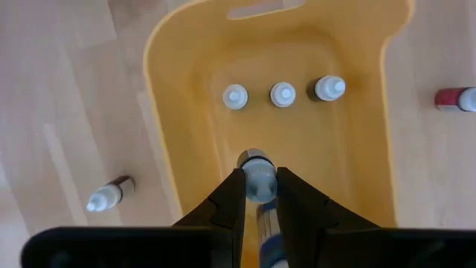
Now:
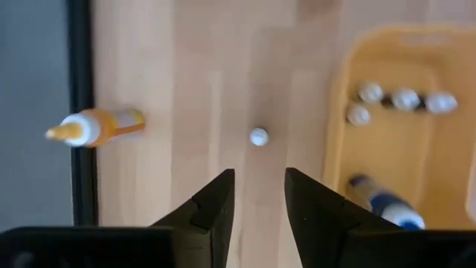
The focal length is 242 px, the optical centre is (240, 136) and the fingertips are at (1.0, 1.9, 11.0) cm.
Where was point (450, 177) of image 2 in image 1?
[375, 166]
